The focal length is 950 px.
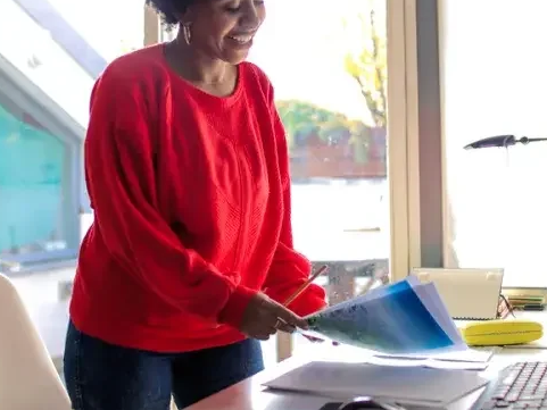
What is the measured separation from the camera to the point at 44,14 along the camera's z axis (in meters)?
3.70

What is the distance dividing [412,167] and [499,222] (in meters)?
0.31

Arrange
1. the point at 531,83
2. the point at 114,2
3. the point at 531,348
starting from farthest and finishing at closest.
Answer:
1. the point at 114,2
2. the point at 531,83
3. the point at 531,348

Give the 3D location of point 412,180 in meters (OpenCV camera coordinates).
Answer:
(0.42, -0.08, 2.85)

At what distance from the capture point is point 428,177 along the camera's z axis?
2855 millimetres

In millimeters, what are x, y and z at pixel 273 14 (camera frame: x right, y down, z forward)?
(0, -628, 3108)

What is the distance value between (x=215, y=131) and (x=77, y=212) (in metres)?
2.21

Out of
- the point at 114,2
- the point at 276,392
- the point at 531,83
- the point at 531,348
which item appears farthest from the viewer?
the point at 114,2

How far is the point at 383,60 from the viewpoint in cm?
296

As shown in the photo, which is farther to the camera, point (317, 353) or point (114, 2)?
point (114, 2)

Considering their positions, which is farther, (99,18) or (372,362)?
(99,18)

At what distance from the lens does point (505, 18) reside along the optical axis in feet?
8.88

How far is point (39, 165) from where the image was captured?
12.5ft

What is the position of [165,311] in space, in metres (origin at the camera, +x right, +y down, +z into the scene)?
(-0.18, 0.18, 1.63)

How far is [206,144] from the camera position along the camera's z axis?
166 cm

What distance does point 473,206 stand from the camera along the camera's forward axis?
276 cm

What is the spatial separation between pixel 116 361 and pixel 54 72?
238 cm

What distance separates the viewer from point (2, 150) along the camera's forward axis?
12.2 ft

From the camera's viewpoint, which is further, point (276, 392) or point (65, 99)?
point (65, 99)

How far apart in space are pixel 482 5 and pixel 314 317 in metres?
1.56

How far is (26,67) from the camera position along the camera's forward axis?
380 centimetres

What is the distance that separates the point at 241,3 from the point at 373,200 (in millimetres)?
1388

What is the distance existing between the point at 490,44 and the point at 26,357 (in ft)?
5.06
